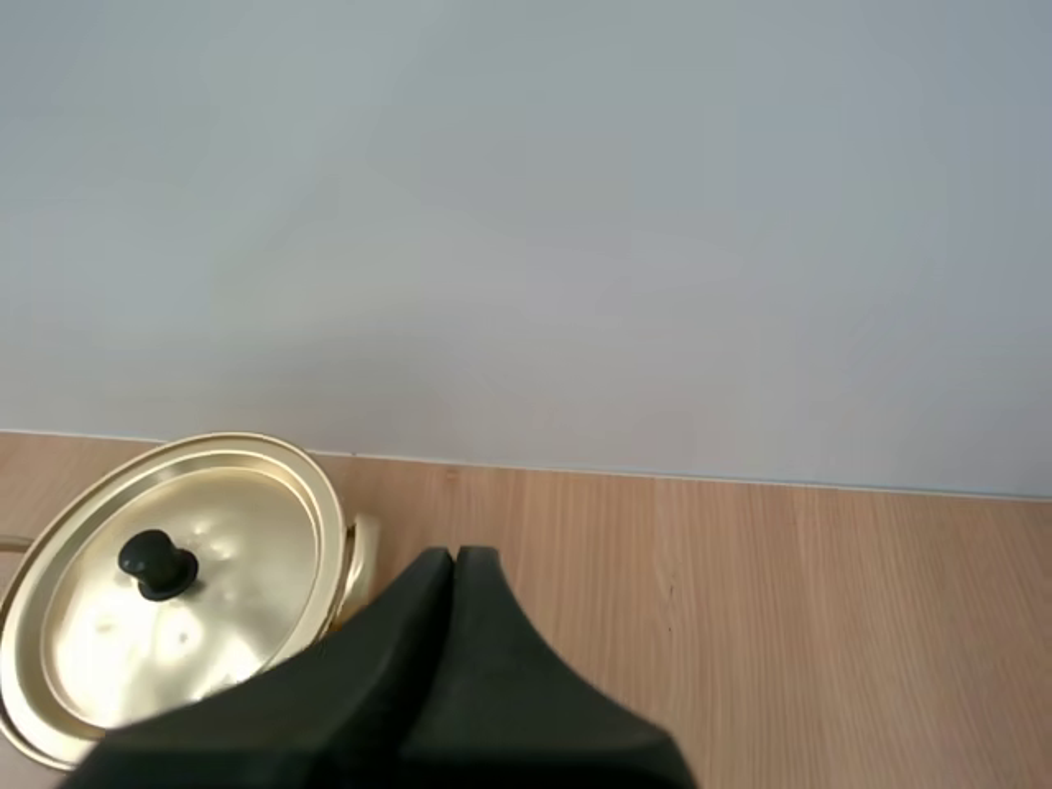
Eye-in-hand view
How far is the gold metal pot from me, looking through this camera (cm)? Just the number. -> 31.0
